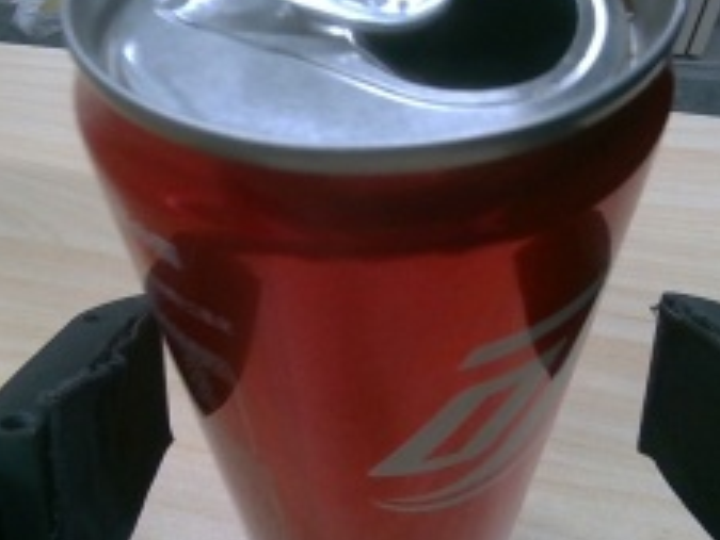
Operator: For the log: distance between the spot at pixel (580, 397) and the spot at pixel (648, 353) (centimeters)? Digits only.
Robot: 2.8
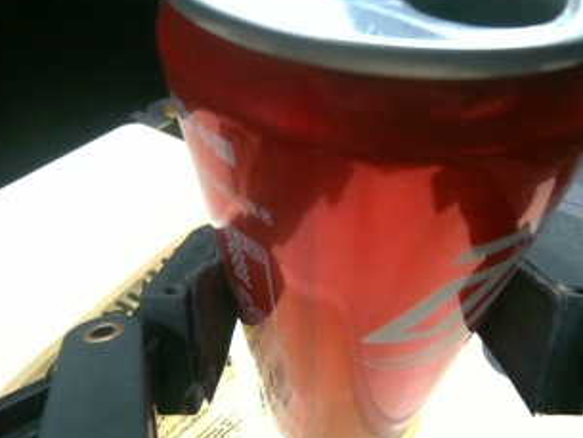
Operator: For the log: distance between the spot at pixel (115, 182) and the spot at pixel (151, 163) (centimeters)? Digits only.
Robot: 4.9
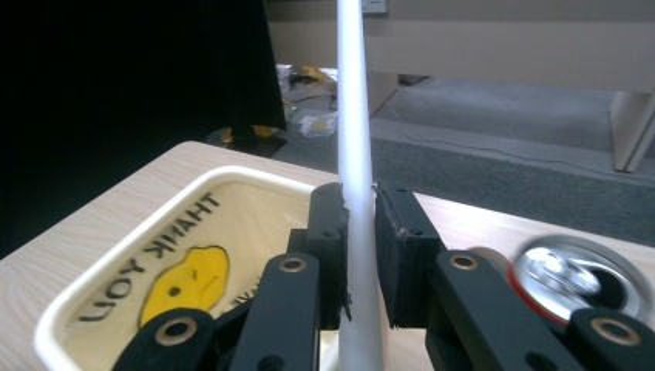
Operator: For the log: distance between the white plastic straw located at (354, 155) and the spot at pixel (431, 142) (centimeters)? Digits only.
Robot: 163.9
